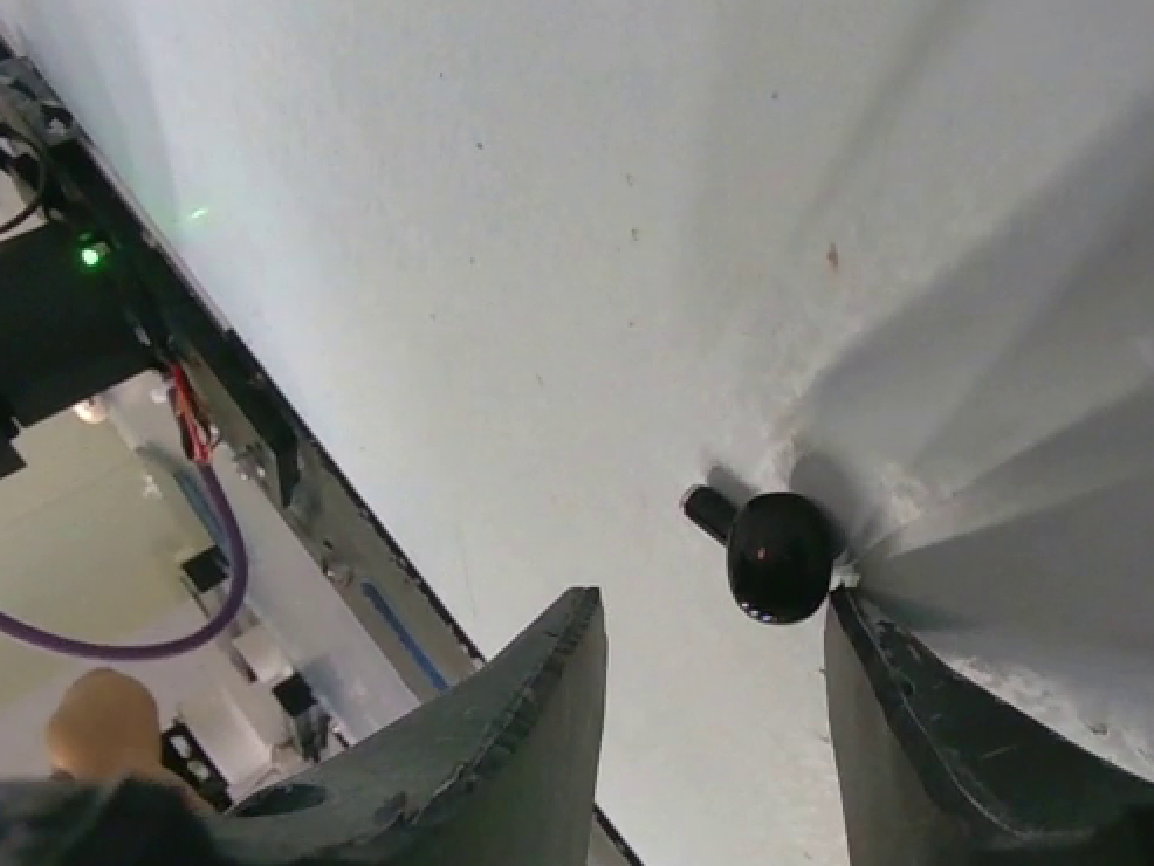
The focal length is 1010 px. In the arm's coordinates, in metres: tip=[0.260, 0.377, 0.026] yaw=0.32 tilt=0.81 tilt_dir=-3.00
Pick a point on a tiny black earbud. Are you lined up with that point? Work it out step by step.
Tiny black earbud: pixel (780, 558)
Going straight down, the gripper lands at: (725, 597)
Offset right in the image ≈ 0.007 m
Offset up in the image ≈ 0.012 m
Image right, in the arm's axes = (cos(yaw), sin(yaw)) = (cos(0.32), sin(0.32)) = (0.949, 0.315)
Image up, in the arm's axes = (-sin(yaw), cos(yaw)) = (-0.315, 0.949)
Move = offset right * image right + offset up * image up = 0.007 * (0.949, 0.315) + 0.012 * (-0.315, 0.949) = (0.003, 0.014) m
Goal = tip + move = (0.260, 0.377) + (0.003, 0.014) = (0.263, 0.391) m
Length of the move = sqrt(0.003^2 + 0.014^2) = 0.014 m
Lined up (within 0.02 m)? 0.014 < 0.02, so yes
